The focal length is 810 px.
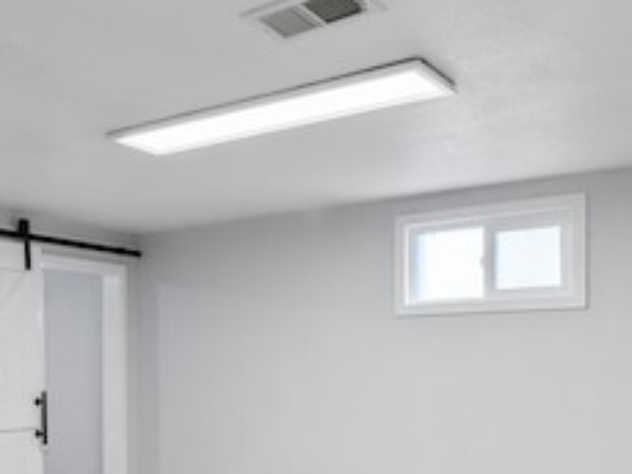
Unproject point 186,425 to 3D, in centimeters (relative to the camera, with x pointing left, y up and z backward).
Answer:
(90, -131, -540)

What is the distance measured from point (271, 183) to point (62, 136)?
4.17 ft

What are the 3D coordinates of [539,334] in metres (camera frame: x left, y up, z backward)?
(-1.13, -0.53, -4.37)

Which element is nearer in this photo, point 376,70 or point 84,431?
point 376,70

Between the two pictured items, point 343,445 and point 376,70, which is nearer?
point 376,70

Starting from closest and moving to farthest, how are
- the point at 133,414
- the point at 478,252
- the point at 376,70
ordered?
the point at 376,70 < the point at 478,252 < the point at 133,414

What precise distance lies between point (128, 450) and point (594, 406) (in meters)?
3.10

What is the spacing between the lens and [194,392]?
5391 mm

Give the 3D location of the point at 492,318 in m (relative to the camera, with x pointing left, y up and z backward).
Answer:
(-0.92, -0.46, -4.49)

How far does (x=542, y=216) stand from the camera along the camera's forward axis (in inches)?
176

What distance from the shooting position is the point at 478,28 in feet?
8.12

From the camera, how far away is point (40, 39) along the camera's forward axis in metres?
2.38

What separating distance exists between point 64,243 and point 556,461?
10.4ft

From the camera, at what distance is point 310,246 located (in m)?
5.10

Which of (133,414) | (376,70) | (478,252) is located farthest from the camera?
(133,414)

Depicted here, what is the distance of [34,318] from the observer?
4.85 metres

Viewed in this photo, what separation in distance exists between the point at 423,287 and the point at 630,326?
1.10 meters

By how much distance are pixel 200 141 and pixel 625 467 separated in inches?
101

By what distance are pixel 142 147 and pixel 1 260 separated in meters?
1.70

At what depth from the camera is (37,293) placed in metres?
4.89

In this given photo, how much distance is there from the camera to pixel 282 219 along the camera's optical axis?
5.22 m

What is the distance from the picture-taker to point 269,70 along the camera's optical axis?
2.69 metres

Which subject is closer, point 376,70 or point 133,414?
point 376,70
